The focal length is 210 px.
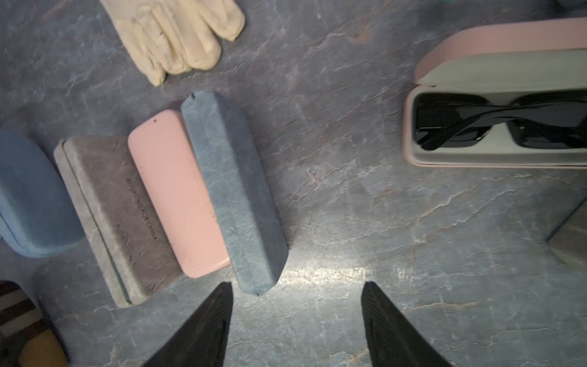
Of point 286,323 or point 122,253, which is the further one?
point 286,323

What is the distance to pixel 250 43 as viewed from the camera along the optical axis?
0.728 ft

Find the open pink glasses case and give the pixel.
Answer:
(496,159)

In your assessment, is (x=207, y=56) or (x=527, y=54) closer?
(x=527, y=54)

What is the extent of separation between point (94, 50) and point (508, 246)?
50.2 centimetres

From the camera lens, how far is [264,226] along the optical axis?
179 millimetres

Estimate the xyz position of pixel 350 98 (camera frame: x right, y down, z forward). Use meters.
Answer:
(0.057, -0.076, 0.209)

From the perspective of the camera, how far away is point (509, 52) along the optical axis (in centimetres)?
11.7

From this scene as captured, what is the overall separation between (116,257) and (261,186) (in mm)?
146

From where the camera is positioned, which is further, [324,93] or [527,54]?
[324,93]

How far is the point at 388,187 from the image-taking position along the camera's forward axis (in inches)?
8.17

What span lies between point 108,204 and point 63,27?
0.802ft

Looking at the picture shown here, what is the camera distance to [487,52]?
11.8 cm

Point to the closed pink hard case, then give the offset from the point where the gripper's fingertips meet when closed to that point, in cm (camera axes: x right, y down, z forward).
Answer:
[178,193], offset (-12.1, -3.6, 11.7)

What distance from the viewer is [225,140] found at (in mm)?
165

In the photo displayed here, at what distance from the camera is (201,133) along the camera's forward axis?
0.552 ft

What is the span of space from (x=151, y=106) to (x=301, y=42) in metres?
0.190

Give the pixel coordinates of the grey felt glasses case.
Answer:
[127,216]

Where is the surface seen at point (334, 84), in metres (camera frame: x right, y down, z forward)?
(0.041, -0.090, 0.210)

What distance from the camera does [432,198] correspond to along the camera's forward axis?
20.1 centimetres
